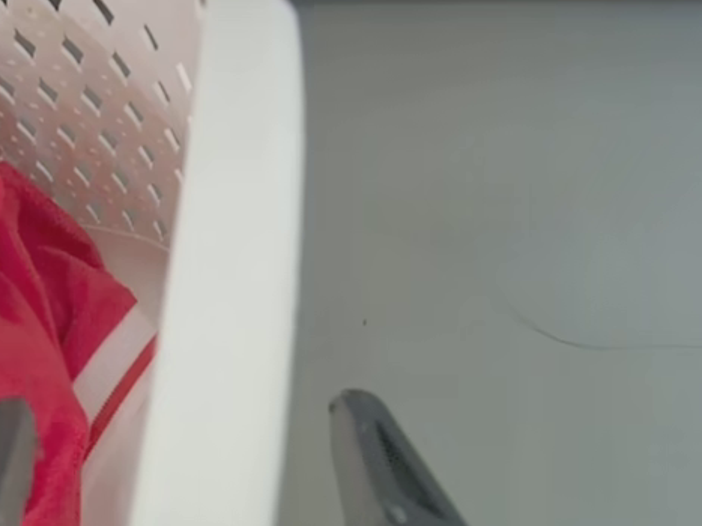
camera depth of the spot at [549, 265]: 0.23 m
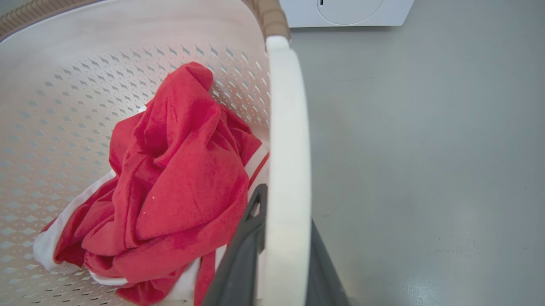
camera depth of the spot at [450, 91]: 0.35 m
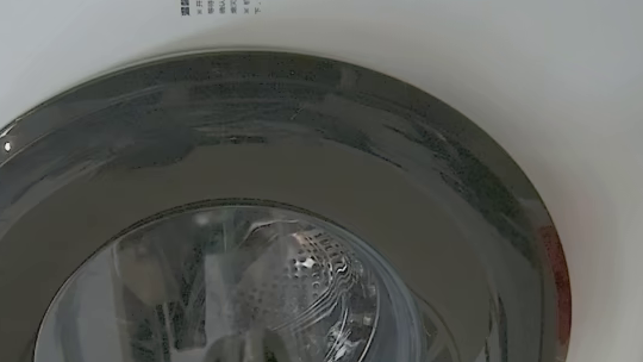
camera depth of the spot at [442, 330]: 0.40 m
